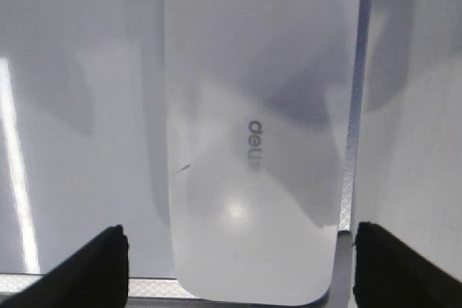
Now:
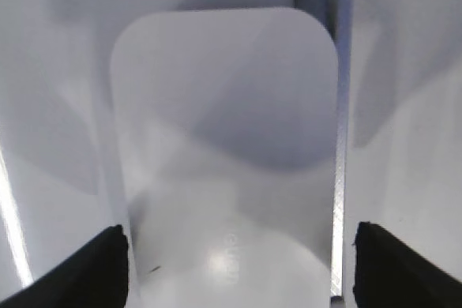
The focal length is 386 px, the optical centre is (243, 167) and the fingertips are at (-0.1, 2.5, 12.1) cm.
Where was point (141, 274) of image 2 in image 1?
[172, 172]
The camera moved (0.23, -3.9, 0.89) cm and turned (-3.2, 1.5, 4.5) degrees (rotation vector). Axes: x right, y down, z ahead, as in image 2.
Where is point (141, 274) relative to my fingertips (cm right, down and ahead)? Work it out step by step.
In image 1: (172, 172)
Lens distortion: small
Corrected for the turn = (172, 172) rotated by (3.2, -1.5, -4.5) degrees = (161, 156)
Shift in y = 156 − 274 = -118 px
Pixels from centre = 156 − 167 = -11 px
Depth = (focal length × move down − pixels from centre × move ahead) / shift = (386 × (-3.9) − (-11) × 0.89) / (-118) = (-1505.4 − (-9.79)) / (-118) = -1495.61 / (-118) = 12.7 cm
Right of the camera = (x − centre x) × depth / focal length = (141 − 243) × 12.7 / 386 = -3.4 cm
Down from the camera = (y − centre y) × depth / focal length = (274 − 167) × 12.7 / 386 = 3.5 cm
Offset = (right, down, depth) − fingertips = (-3.4, 3.5, 12.7) − (-0.1, 2.5, 12.1) = (-3.3, 1.0, 0.6) cm
If I closed now, would that point be between the fingertips? maybe
